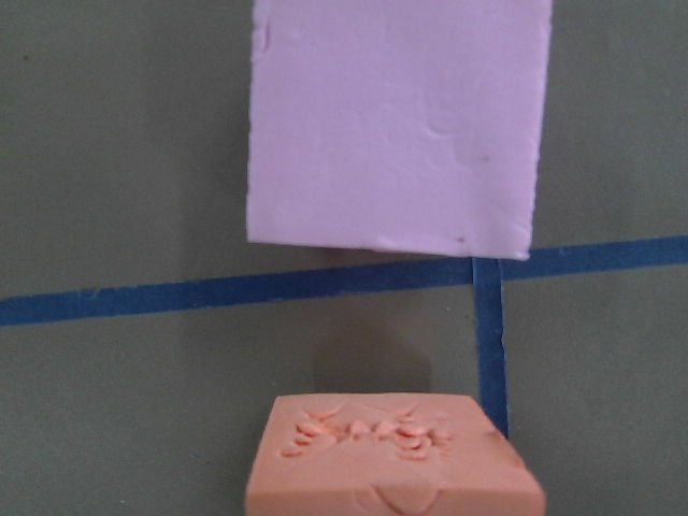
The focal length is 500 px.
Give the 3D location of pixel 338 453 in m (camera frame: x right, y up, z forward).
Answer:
(-0.001, -0.044, 0.113)

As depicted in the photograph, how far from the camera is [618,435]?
0.584ft

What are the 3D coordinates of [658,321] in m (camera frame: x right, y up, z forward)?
(0.110, -0.022, 0.174)

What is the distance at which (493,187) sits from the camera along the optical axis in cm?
10.8

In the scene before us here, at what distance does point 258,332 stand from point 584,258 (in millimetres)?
114

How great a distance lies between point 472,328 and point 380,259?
1.58 inches

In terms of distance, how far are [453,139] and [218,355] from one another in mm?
108

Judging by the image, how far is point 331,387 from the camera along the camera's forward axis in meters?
0.172

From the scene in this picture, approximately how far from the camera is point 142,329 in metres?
0.168

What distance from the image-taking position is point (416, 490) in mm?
100

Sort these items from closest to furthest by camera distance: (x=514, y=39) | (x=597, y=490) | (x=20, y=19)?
1. (x=514, y=39)
2. (x=20, y=19)
3. (x=597, y=490)

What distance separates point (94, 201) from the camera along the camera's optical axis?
16.3 cm

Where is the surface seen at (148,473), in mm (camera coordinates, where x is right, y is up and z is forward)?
(-68, -75, 174)

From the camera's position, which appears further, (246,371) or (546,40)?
(246,371)

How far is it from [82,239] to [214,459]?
87 millimetres

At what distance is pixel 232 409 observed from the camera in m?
0.172

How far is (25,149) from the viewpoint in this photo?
6.33 inches

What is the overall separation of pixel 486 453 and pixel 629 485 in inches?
4.13

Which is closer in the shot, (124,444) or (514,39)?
(514,39)

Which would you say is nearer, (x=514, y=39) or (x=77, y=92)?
(x=514, y=39)

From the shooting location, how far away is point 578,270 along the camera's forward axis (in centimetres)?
17.1

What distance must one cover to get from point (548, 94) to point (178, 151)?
4.82 inches

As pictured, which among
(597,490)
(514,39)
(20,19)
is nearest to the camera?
(514,39)
